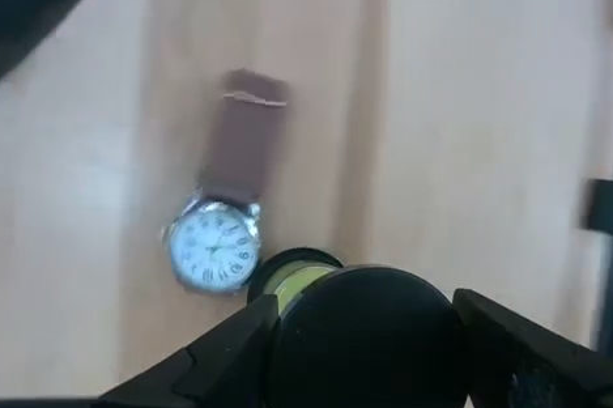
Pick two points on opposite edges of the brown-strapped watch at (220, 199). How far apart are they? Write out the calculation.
Real size ≈ 9.7 cm
Opposite edges: (204, 289), (244, 69)
Apparent size = √((244 - 204)² + (289 - 69)²) = 224 px
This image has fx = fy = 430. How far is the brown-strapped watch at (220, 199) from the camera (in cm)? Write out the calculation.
Depth = focal length · real size / apparent size = 430 · 9.7 / 224 = 18.6 cm
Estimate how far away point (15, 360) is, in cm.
18.1
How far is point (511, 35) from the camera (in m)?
0.200
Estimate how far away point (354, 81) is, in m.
0.192
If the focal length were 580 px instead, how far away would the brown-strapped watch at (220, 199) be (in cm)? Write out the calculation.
Depth = focal length · real size / apparent size = 580 · 9.7 / 224 = 25.1 cm
